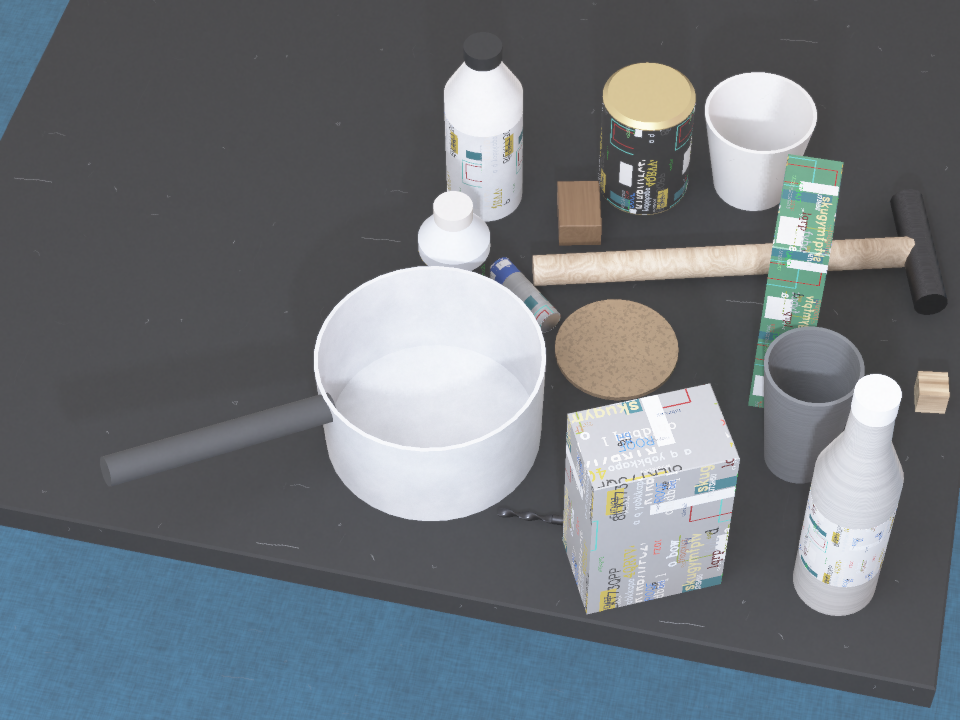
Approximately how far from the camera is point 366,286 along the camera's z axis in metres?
1.612

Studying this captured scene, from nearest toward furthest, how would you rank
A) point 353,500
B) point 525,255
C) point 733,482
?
point 733,482 < point 353,500 < point 525,255

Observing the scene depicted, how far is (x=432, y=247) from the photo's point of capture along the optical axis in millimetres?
1642

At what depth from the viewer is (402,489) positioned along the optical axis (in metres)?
1.567

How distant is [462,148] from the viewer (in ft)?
5.611

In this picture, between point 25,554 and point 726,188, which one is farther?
point 25,554

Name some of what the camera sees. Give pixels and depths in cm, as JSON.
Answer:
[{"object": "can", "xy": [646, 138], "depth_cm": 169.8}, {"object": "box", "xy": [648, 497], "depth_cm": 144.3}]

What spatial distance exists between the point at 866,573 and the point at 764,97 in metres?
0.452

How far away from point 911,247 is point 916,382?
4.97 inches

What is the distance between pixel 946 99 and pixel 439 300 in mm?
510

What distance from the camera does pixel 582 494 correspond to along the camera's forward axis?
146.4 cm

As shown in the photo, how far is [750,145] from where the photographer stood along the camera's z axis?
1.804 meters

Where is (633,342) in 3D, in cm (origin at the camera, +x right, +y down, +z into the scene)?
(12.1, -1.4, 169.2)

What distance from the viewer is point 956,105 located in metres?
1.847

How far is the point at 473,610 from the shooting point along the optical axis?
1571 mm

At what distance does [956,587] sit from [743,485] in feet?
3.325

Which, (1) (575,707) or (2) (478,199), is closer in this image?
(2) (478,199)

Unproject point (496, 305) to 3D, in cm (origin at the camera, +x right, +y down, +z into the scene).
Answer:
(1.3, -4.1, 162.8)
